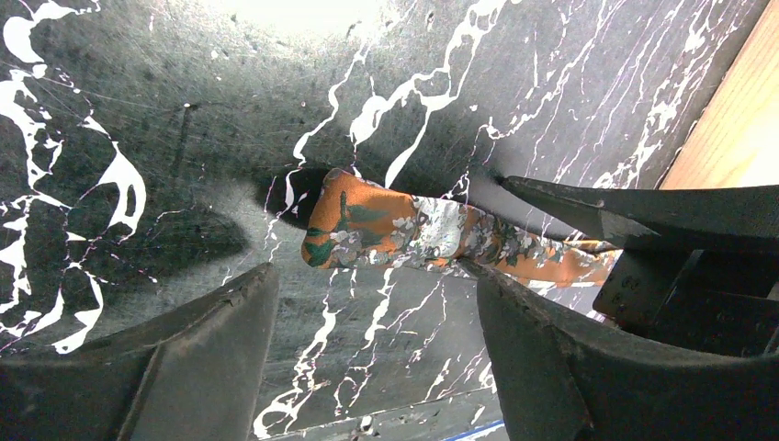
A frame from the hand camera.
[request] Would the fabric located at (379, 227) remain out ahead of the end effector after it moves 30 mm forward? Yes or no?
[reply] No.
